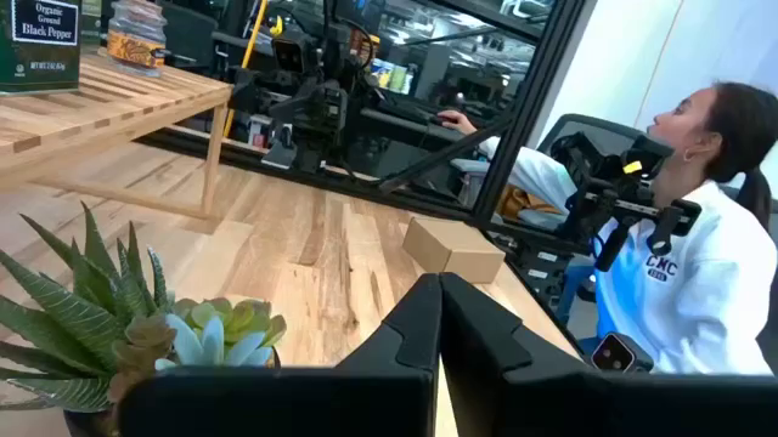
(1) How far away is the jar from the hand's fingertips?
A: 0.35 meters
B: 0.64 meters
Solution: A
(2) the plant at 95,325 less than 0.083 meters from the end effector fingertips
A: Yes
B: No
Solution: B
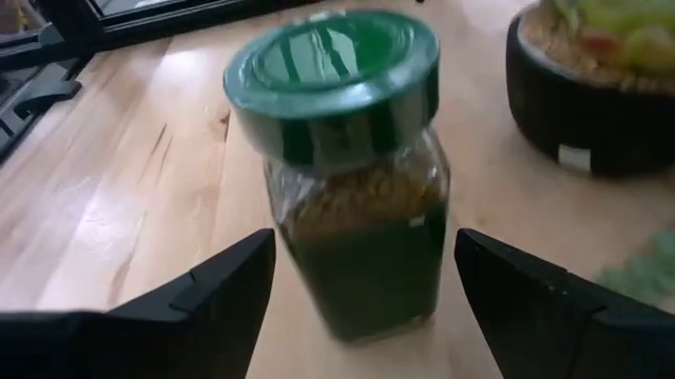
(3) How far away is the green-capped jar from the hand's fingertips?
A: 0.03 meters
B: 0.06 meters
Solution: B
